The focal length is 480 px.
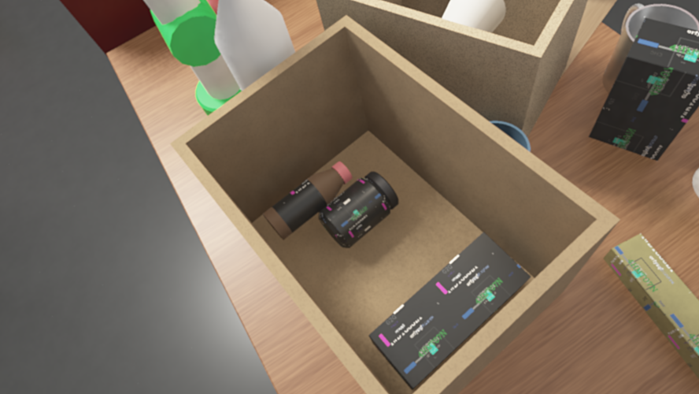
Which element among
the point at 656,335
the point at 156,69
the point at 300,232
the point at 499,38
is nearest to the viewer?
the point at 499,38

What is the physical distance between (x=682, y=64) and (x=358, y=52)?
36.8cm

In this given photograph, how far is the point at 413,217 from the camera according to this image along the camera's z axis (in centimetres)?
68.6

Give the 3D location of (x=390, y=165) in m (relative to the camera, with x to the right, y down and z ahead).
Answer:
(0.063, -0.047, 0.732)

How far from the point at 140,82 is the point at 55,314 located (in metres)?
1.05

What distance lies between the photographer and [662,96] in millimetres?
577

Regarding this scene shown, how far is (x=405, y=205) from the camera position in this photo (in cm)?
69.7

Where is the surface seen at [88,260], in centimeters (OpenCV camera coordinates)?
(-89.0, 21.6, 164.1)

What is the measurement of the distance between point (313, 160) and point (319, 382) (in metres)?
0.31

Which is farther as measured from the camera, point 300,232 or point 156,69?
point 156,69

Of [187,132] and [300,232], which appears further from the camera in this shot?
[300,232]

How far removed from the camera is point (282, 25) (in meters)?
0.58

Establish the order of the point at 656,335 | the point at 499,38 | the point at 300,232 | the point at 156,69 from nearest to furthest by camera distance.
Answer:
the point at 499,38 → the point at 656,335 → the point at 300,232 → the point at 156,69

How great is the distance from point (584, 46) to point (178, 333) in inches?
51.71

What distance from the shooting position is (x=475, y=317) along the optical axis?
53.6 centimetres

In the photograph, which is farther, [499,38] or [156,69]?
[156,69]

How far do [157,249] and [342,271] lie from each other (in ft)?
3.75

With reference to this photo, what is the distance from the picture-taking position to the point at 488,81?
1.918ft

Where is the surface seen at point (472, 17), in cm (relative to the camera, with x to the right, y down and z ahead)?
(16.1, -23.3, 62.7)

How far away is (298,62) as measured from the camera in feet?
1.86

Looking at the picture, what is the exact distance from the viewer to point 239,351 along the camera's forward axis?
1.41 metres

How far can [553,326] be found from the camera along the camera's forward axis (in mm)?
593

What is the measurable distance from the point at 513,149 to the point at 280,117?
29.2 cm
